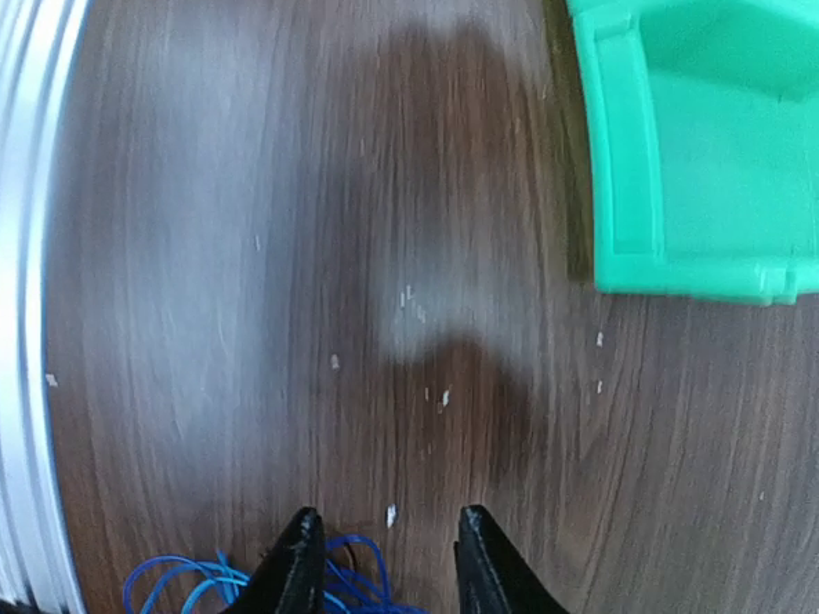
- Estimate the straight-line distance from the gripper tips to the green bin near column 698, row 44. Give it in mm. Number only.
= 222
